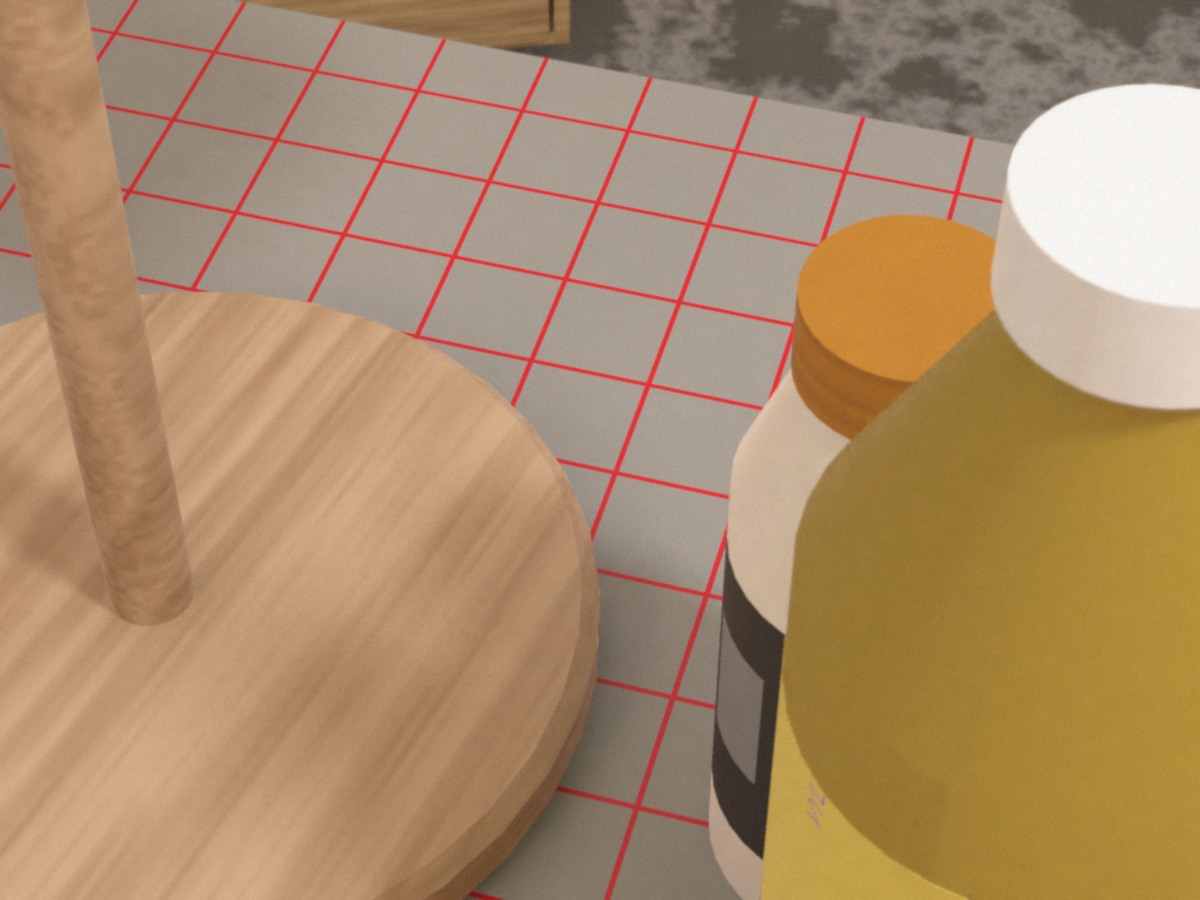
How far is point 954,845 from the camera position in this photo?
0.848 feet

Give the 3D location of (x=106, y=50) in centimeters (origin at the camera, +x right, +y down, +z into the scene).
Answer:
(-10.5, -8.5, 53.1)

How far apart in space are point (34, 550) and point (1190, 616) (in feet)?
0.773

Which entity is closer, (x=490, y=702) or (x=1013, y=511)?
(x=1013, y=511)

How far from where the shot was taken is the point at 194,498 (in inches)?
16.88

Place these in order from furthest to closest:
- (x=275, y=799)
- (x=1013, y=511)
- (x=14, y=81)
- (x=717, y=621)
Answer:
(x=717, y=621) → (x=275, y=799) → (x=14, y=81) → (x=1013, y=511)

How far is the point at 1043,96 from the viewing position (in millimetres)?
1825

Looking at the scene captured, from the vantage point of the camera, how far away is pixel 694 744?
412mm

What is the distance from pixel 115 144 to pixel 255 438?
0.336ft

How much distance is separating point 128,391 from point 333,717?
0.064m

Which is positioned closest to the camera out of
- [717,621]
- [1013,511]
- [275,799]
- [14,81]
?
[1013,511]

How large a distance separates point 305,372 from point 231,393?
0.014m

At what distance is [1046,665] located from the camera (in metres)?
0.243

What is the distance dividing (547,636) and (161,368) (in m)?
0.093

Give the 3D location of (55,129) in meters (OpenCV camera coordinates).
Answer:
(-0.072, -0.042, 0.331)

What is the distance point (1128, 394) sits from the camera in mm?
227

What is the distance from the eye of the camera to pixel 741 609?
0.346 m

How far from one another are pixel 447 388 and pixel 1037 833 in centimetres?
21.3

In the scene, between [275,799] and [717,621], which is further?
[717,621]

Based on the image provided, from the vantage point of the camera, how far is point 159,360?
1.478 ft

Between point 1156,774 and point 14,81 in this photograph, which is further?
point 14,81

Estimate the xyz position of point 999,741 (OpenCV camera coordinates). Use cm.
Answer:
(4.0, 2.9, 24.8)

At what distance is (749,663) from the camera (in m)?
0.351
